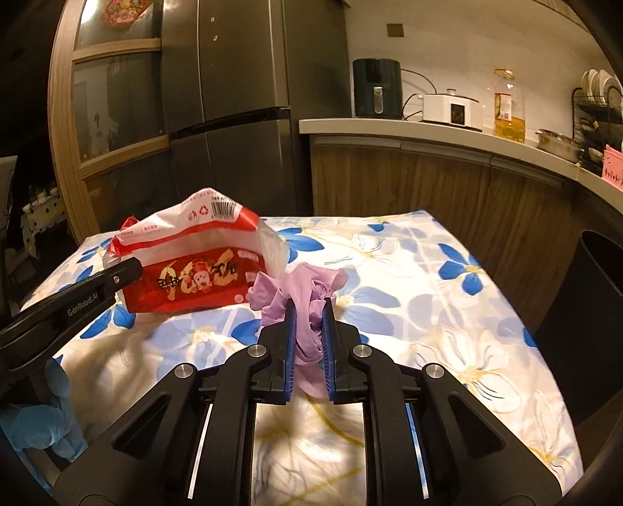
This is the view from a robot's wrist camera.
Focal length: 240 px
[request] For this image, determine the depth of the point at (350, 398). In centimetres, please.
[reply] around 6.4 cm
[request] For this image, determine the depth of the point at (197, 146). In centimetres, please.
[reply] around 86.6 cm
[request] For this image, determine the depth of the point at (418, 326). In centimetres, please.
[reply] around 17.7 cm
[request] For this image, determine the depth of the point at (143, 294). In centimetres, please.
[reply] around 16.6 cm
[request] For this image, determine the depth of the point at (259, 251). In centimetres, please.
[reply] around 18.4 cm
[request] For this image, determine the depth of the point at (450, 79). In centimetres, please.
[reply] around 78.4 cm
